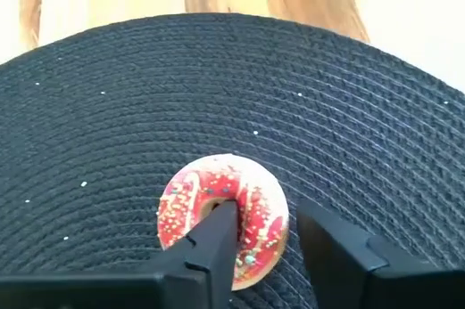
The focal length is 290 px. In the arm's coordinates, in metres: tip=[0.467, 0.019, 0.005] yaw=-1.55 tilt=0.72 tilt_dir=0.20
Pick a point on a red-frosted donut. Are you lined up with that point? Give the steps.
Red-frosted donut: pixel (257, 212)
Where the gripper would land if lowered straight down: (271, 210)
Offset right in the picture ≈ -0.004 m
Offset up in the picture ≈ -0.002 m
Picture right, in the arm's axes = (cos(yaw), sin(yaw)) = (cos(-1.55), sin(-1.55)) = (0.021, -1.000)
Picture up, in the arm's axes = (-sin(yaw), cos(yaw)) = (1.000, 0.021)
Move = offset right × picture right + offset up × picture up = -0.004 × (0.021, -1.000) + (-0.002) × (1.000, 0.021) = (-0.002, 0.004) m
New position = tip + move = (0.467, 0.019) + (-0.002, 0.004) = (0.465, 0.023) m
Distance to move = √((-0.002)² + 0.004²) = 0.004 m
Lined up (within 0.02 m)? 0.004 < 0.02, so yes
